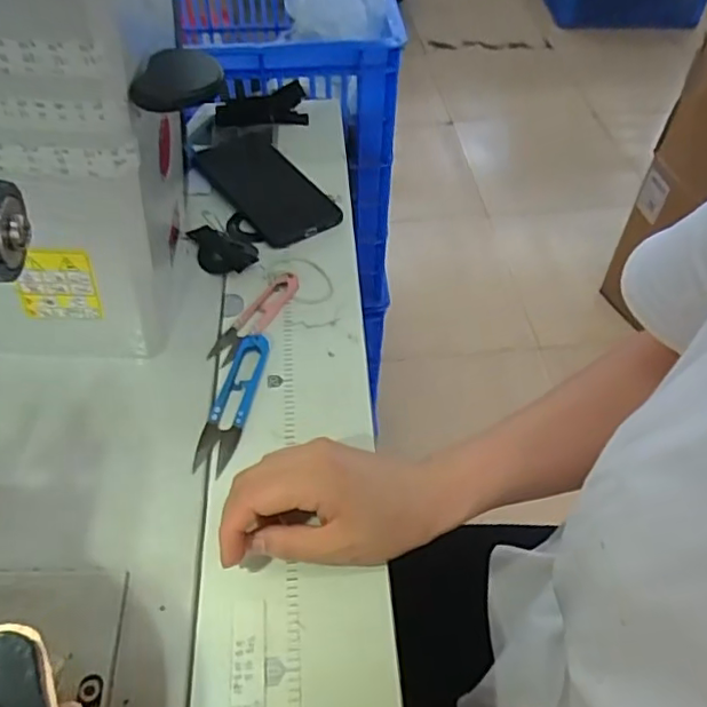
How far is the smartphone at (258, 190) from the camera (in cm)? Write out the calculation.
Opposite edges: (219, 143), (313, 236)
Actual span across the line of sight ≈ 12.4 cm
Span in the image = √((313 − 219)² + (236 − 143)²) = 132 px
Focal length ≈ 650 px
Distance = focal length × actual span / span in the image = 650 × 12.4 / 132 = 61.1 cm
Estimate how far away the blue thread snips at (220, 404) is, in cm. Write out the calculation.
Opposite edges: (247, 334), (195, 471)
Actual span across the line of sight ≈ 10.5 cm
Span in the image = √((247 − 195)² + (471 − 334)²) = 147 px
Distance = focal length × actual span / span in the image = 650 × 10.5 / 147 = 46.4 cm
